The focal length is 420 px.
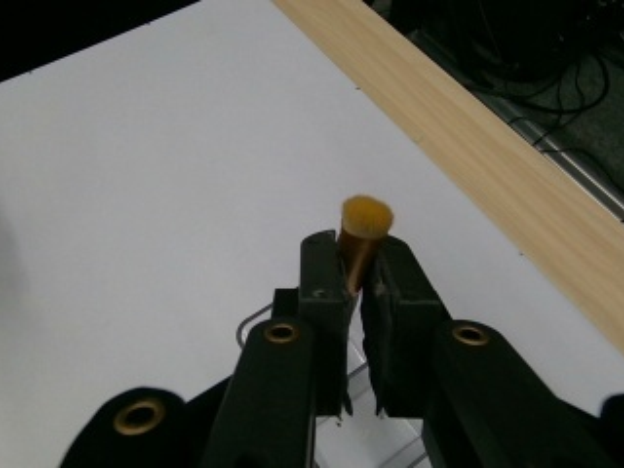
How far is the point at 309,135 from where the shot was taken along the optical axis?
1.173ft

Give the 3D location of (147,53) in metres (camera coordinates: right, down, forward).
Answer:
(-0.162, -0.178, 0.413)

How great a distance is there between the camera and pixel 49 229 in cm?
32.2

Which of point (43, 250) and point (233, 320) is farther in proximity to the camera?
point (43, 250)

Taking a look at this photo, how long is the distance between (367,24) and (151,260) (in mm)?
343

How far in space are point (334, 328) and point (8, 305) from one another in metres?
0.308

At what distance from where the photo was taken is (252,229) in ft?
1.038

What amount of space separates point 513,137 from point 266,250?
24.8 centimetres

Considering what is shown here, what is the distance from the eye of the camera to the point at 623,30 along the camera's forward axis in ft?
4.716

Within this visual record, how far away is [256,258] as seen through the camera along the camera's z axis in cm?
30.4

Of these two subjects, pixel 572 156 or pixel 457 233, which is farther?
pixel 572 156

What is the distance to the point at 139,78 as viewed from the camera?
0.397 metres

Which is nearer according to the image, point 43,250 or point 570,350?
point 570,350

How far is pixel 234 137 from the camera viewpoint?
1.178 ft

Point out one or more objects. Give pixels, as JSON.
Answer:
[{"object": "brush", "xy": [359, 238]}]

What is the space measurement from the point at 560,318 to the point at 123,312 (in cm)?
29.4

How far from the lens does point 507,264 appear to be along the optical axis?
0.981ft

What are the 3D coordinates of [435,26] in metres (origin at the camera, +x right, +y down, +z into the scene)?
(0.410, -0.689, 1.404)
